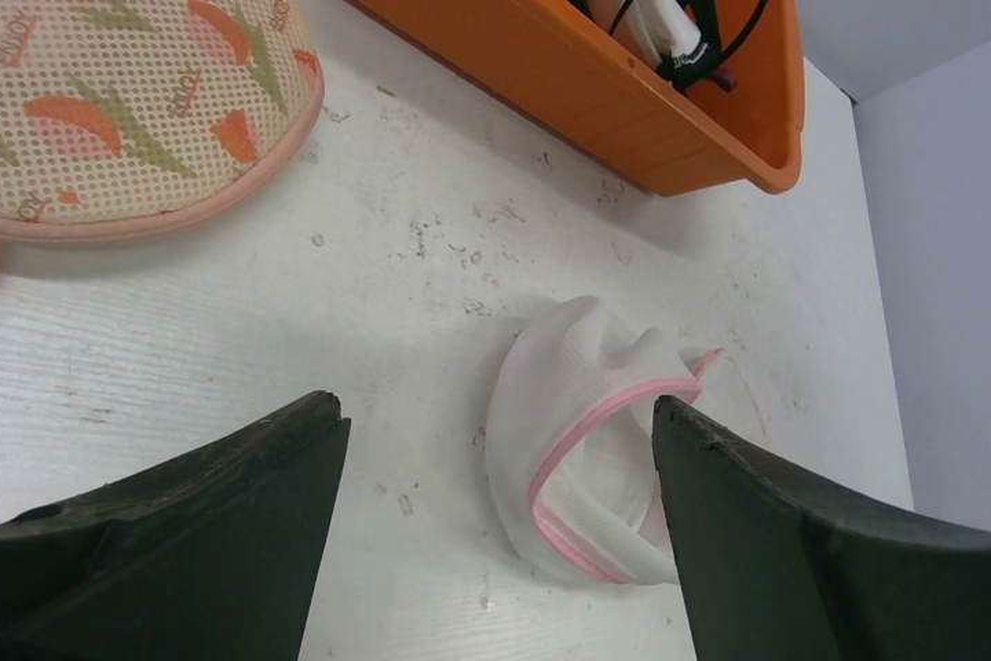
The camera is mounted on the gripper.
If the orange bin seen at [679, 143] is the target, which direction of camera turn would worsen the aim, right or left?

left

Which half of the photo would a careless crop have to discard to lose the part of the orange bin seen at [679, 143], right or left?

right

